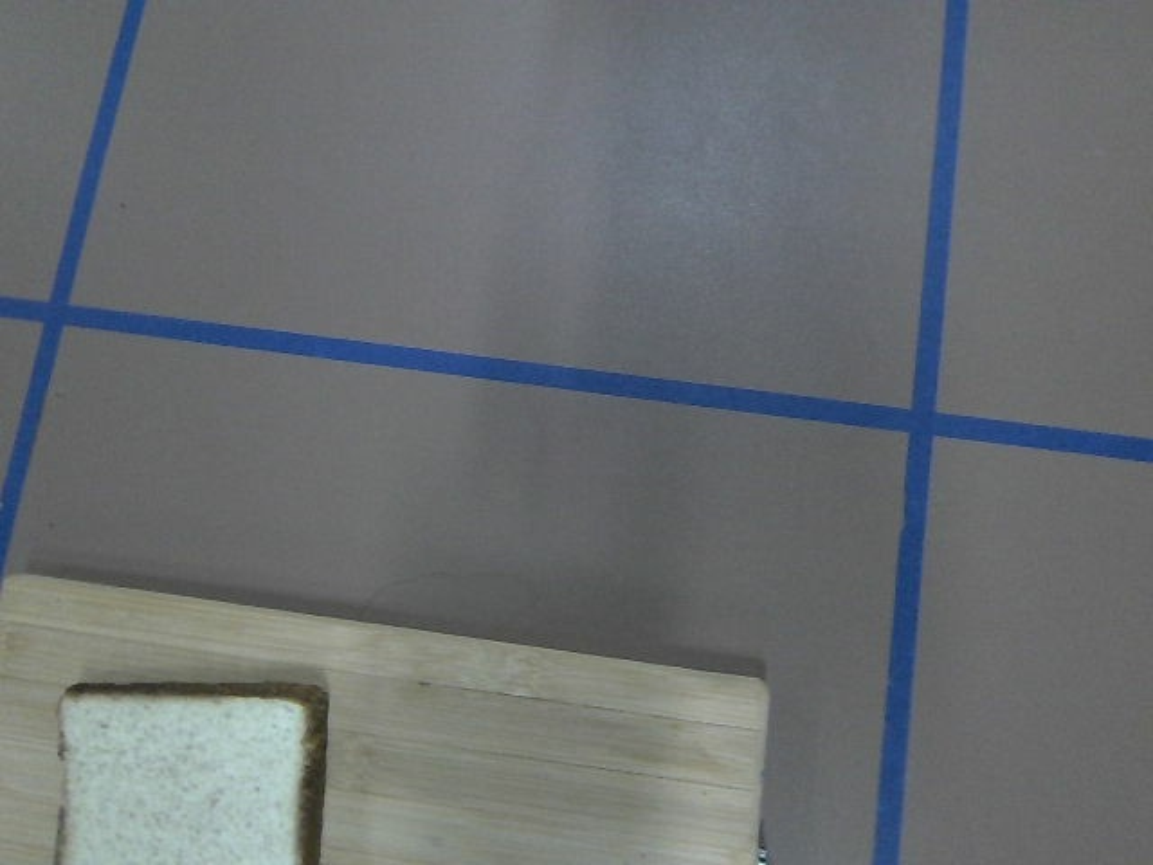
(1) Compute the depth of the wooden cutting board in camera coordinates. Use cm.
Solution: around 33.7 cm
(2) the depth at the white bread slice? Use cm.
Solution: around 33.5 cm
